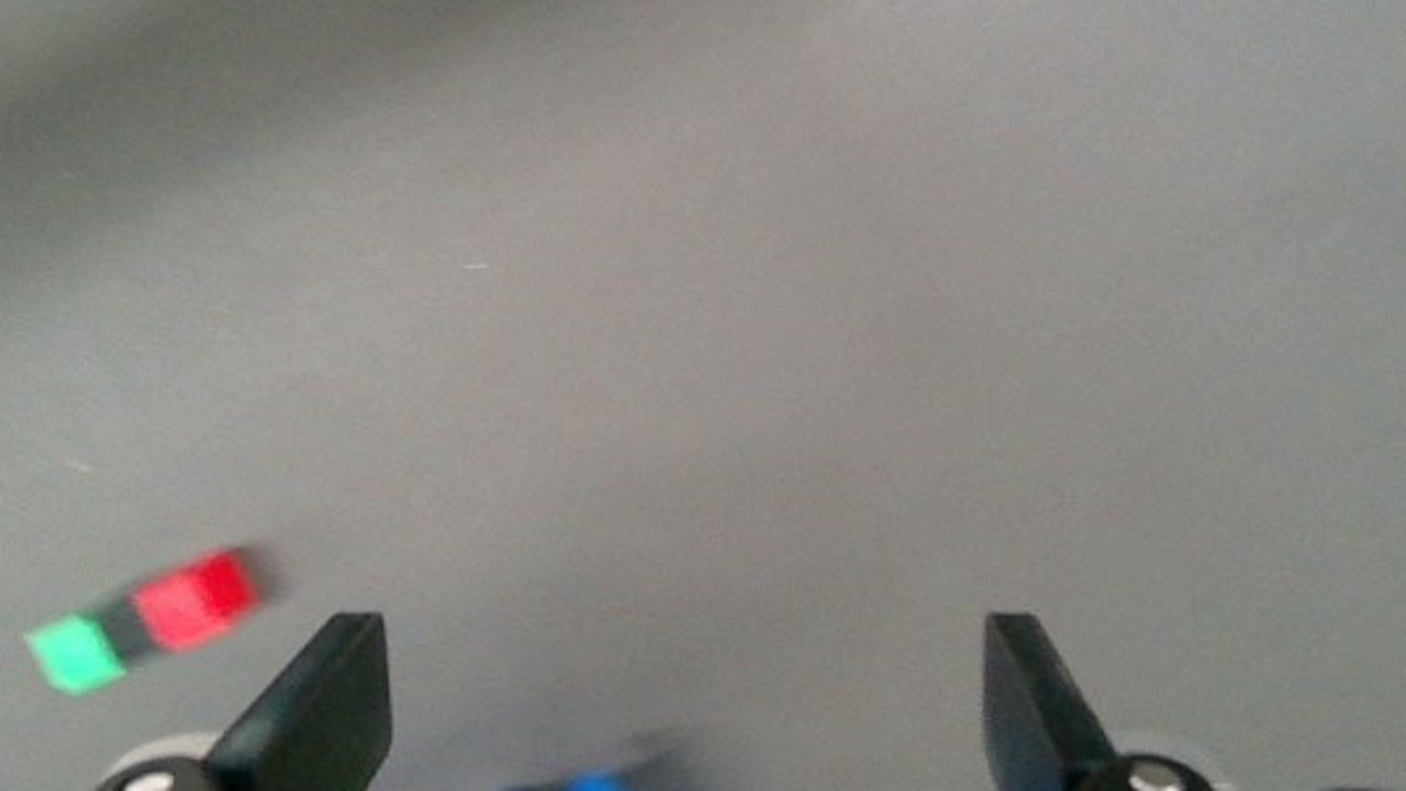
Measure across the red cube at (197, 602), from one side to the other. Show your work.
True span ≈ 4.1 cm
Edge pixels: (181, 569), (214, 635)
Span in pixels = √((214 - 181)² + (635 - 569)²) = 74 px
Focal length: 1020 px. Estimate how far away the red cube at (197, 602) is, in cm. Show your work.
Distance from the camera = focal length × true span / span in pixels = 1020 × 4.1 / 74 = 56.5 cm
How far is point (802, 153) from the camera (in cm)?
53.6
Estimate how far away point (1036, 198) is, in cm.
53.5
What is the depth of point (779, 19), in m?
0.53
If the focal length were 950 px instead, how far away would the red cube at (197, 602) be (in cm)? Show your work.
Distance from the camera = focal length × true span / span in pixels = 950 × 4.1 / 74 = 52.6 cm
